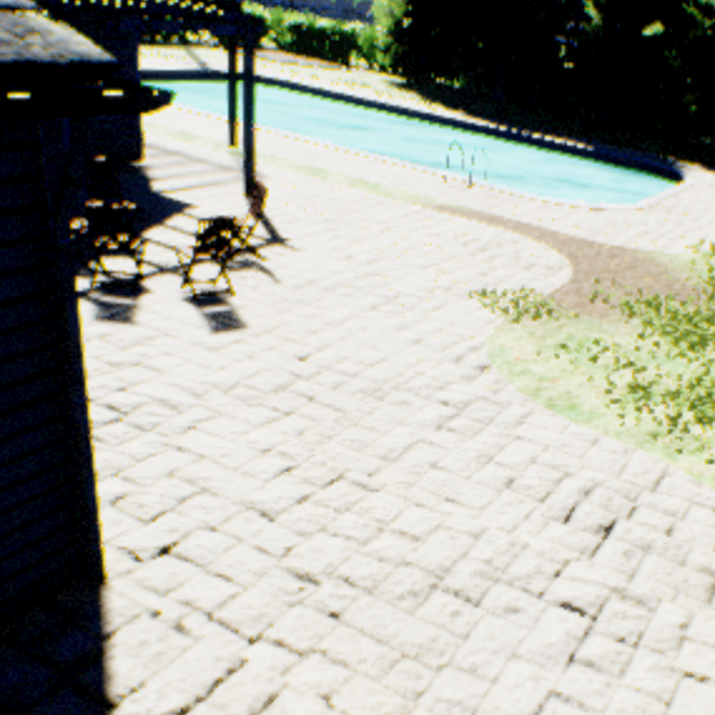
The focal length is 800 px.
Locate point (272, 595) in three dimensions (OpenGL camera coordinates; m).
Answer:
(-0.62, -1.81, -5.98)

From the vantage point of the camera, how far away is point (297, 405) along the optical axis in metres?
8.90

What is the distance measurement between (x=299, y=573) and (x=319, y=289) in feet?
22.0

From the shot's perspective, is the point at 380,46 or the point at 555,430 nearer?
the point at 555,430

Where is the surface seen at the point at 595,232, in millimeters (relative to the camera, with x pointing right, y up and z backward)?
(5331, 2712, -17724)

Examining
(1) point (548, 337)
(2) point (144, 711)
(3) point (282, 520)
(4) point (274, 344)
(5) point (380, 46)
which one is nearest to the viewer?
(2) point (144, 711)

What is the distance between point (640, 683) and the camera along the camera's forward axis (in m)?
5.30

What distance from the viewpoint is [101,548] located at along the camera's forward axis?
5927 mm

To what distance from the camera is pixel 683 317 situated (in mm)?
12898

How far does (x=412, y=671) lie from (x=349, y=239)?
1060 cm

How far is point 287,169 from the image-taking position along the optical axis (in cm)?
1989

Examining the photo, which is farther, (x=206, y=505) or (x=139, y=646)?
(x=206, y=505)

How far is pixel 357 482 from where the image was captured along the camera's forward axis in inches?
296

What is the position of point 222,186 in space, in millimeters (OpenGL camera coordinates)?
(-2645, 3360, -17571)

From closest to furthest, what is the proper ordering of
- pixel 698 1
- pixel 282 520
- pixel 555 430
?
pixel 282 520 < pixel 555 430 < pixel 698 1

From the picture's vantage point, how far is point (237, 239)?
13.1 m

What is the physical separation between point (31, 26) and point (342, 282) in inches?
329

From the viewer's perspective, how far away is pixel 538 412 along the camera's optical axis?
920 cm

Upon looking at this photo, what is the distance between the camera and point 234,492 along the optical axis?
722 centimetres

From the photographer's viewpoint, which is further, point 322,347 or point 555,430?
point 322,347

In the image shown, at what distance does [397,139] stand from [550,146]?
6469 mm

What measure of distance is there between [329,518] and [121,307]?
208 inches

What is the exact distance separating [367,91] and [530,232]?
2087 centimetres
